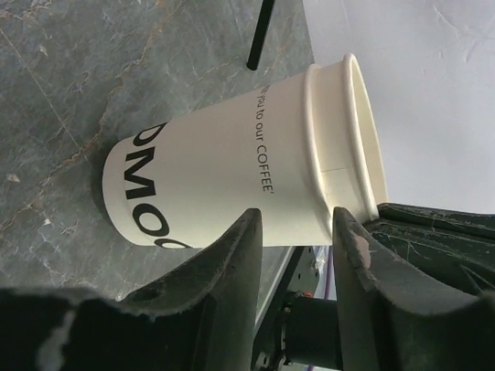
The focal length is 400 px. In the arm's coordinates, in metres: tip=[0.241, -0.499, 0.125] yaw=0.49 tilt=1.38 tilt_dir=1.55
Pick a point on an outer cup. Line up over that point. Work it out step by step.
Outer cup: pixel (274, 153)
Where the gripper would land: (81, 220)
Error right in the picture ≈ -0.001 m
Error up in the picture ≈ 0.026 m
Picture right, in the arm's axes = (cos(yaw), sin(yaw)) = (cos(0.49), sin(0.49)) = (0.882, 0.471)
Picture up, in the arm's axes = (-sin(yaw), cos(yaw)) = (-0.471, 0.882)
Move = error right × picture right + error up × picture up = -0.001 × (0.882, 0.471) + 0.026 × (-0.471, 0.882) = (-0.013, 0.022) m
New position = tip + move = (0.241, -0.499) + (-0.013, 0.022) = (0.228, -0.477) m
Length of the move = √((-0.013)² + 0.022²) = 0.026 m
Already lined up (within 0.02 m)? 0.026 ≥ 0.02, so no
